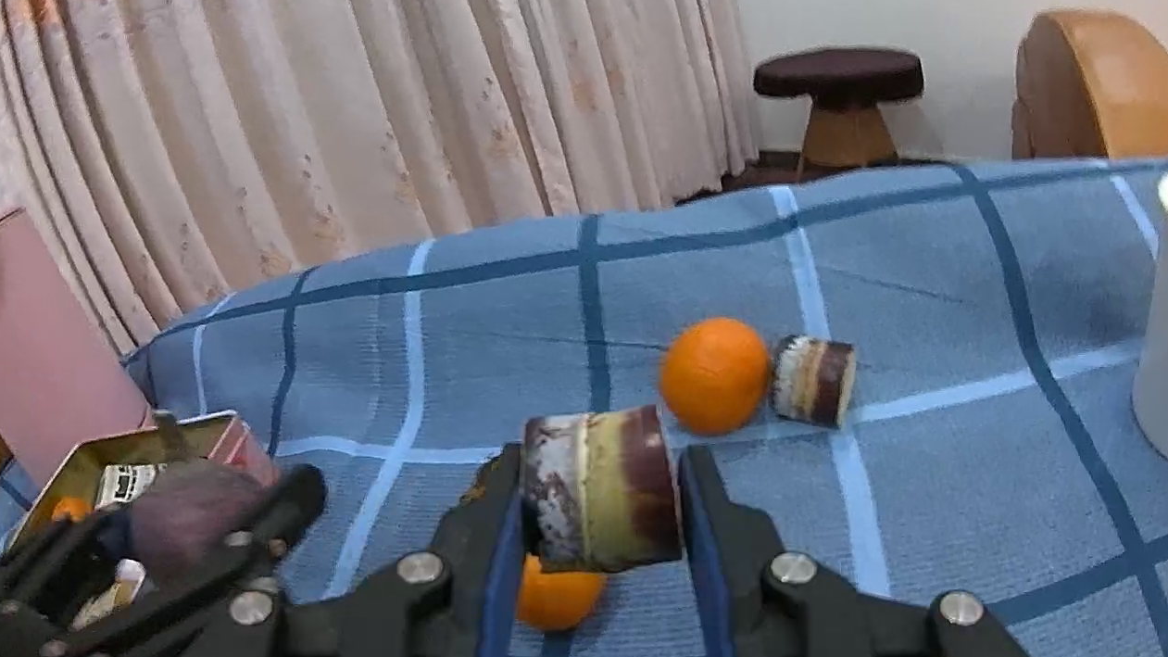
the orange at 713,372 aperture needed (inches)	1.7
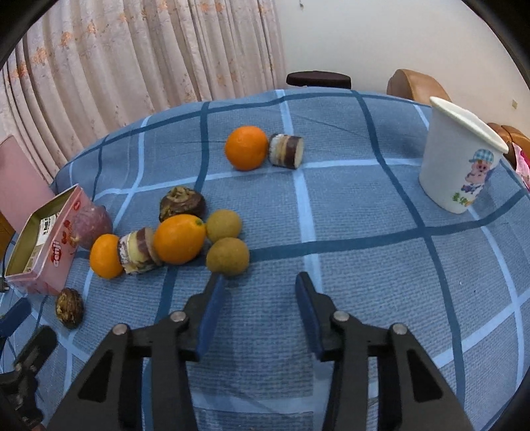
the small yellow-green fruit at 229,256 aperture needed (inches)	1.1
